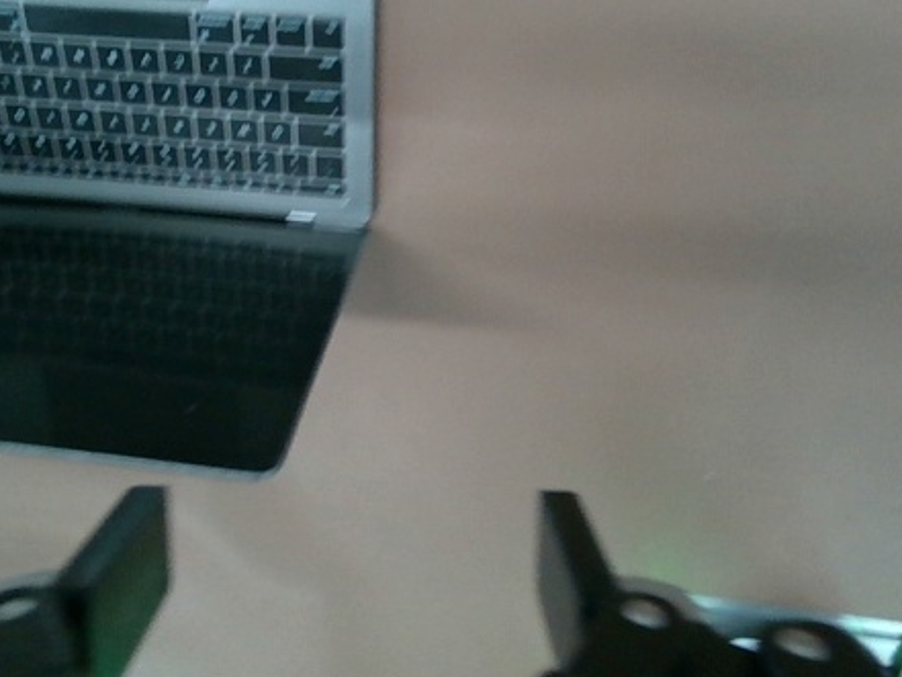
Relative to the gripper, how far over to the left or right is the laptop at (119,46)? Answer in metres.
left by 0.143 metres
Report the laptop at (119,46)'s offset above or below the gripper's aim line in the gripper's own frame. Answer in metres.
up by 0.129 metres
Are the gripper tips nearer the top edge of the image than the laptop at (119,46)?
no
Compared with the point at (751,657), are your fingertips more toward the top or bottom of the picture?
top
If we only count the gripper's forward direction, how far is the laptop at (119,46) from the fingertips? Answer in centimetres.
roughly 27.9 centimetres
